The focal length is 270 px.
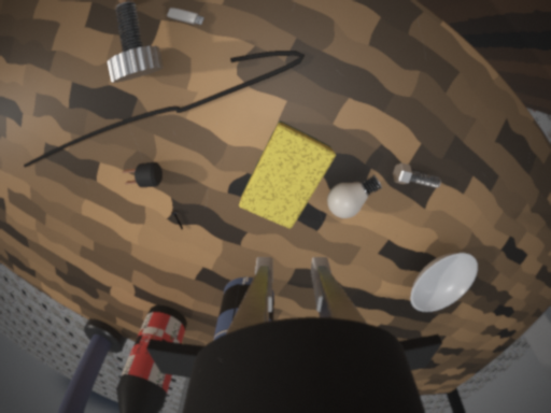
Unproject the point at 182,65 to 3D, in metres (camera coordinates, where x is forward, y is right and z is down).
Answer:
(0.212, -0.086, -0.130)

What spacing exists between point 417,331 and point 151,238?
1.480ft

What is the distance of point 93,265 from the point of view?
1.085 ft

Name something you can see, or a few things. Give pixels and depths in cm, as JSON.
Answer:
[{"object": "bulb", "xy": [351, 197], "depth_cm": 23.8}, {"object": "plug", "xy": [146, 174], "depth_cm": 23.7}, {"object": "bolt", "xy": [407, 174], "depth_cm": 23.9}, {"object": "bowl", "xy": [443, 281], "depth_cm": 32.8}, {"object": "sponge", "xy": [286, 175], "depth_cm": 23.6}]

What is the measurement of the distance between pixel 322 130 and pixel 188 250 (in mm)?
205

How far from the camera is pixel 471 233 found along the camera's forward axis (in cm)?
29.4

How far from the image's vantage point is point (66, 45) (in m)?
0.191

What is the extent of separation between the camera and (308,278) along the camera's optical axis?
326mm

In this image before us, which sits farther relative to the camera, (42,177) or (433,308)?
(433,308)

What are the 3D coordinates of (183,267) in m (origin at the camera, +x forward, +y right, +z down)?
(0.322, -0.118, 0.078)

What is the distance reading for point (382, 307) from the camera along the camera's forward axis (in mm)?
355

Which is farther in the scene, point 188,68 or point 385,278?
point 385,278

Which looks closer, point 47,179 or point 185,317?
point 47,179

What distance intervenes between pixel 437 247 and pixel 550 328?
1.482 metres

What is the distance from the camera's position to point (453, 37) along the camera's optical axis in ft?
0.613

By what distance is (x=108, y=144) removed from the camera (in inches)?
9.72

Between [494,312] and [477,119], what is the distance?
1.360ft

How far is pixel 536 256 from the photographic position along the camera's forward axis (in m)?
0.319
